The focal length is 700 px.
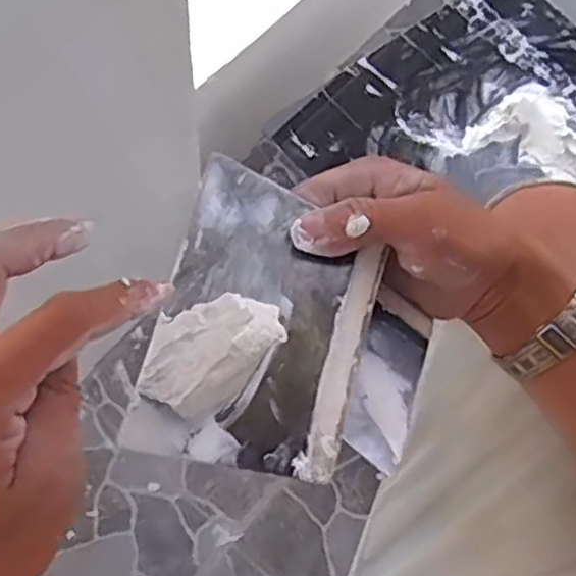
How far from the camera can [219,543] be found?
0.831 m

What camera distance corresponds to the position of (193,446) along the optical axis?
30.3cm

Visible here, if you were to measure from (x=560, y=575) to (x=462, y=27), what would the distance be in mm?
727

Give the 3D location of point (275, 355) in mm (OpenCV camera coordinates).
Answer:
(-6, 31, 323)

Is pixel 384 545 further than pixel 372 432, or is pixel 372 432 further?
pixel 384 545

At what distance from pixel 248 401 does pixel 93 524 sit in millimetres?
607

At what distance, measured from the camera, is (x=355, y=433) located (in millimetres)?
344

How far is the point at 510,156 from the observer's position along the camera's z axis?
857mm

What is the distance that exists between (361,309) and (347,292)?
0.43 inches

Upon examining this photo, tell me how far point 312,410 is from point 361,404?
40mm

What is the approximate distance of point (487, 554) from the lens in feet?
1.435

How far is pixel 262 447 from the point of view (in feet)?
1.020

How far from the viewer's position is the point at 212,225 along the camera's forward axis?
0.334m

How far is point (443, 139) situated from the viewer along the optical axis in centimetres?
86.4

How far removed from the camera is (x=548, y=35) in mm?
927

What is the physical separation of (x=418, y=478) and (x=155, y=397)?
0.237 metres

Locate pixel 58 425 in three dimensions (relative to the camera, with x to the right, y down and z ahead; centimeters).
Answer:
(-8.2, 4.9, 24.7)

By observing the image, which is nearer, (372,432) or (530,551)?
(372,432)

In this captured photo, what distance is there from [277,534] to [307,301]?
595 millimetres

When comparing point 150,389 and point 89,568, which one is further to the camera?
point 89,568

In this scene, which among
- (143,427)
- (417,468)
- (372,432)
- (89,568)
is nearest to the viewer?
(143,427)

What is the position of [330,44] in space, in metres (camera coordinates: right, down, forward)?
(0.068, -0.387, 1.142)

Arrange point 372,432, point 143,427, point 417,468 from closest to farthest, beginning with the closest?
1. point 143,427
2. point 372,432
3. point 417,468
